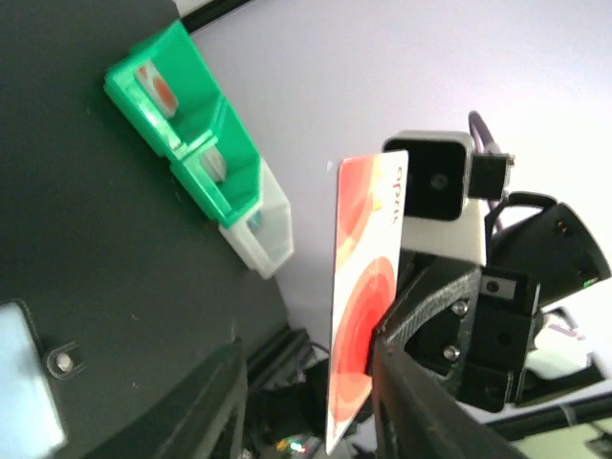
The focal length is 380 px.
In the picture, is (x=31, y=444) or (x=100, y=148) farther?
(x=100, y=148)

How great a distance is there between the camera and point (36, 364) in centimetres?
23.7

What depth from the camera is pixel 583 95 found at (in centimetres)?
67.9

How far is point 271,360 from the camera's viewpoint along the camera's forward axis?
0.583 meters

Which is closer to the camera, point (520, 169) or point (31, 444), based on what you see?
point (31, 444)

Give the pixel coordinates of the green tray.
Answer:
[215, 181]

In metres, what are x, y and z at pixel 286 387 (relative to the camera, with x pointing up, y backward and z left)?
(-0.199, -0.480, 0.027)

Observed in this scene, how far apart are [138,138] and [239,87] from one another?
426 millimetres

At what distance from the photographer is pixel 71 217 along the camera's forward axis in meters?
0.318

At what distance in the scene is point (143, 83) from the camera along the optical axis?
51.2 centimetres

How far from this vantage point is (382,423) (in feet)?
0.273

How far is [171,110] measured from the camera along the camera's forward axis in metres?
0.553

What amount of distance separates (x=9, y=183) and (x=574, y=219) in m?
0.390

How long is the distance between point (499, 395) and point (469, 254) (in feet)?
0.220

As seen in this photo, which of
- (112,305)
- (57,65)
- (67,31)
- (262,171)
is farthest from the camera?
(262,171)

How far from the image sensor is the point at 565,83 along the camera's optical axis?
685 mm

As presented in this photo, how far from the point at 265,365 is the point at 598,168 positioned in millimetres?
682

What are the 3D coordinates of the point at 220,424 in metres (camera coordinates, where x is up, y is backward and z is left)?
(-0.038, -0.073, 0.017)
